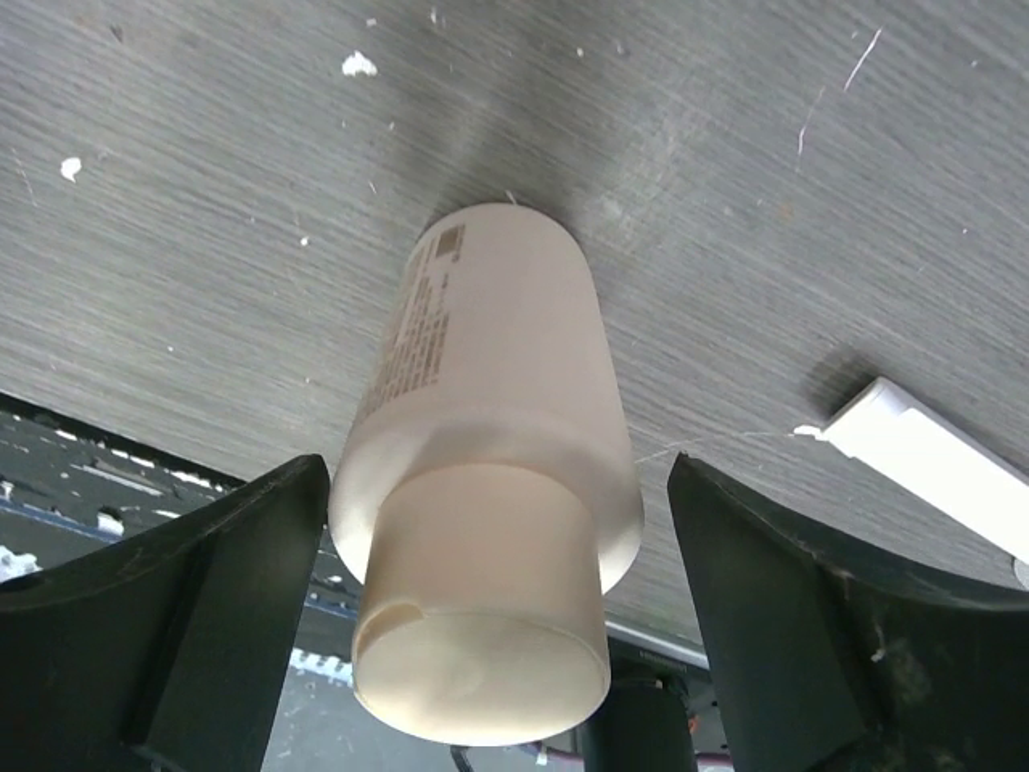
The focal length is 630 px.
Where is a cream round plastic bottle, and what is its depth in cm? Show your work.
Location: (484, 418)
Edge pixels: (330, 500), (630, 453)
Size in the image = √((630 - 330)² + (500 - 453)²) = 304 px
True size ≈ 6.6 cm
Distance from the camera = focal length × true size / size in the image = 630 × 6.6 / 304 = 13.7 cm
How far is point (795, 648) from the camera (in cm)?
8.7
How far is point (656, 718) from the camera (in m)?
0.344
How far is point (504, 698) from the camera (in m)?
0.110
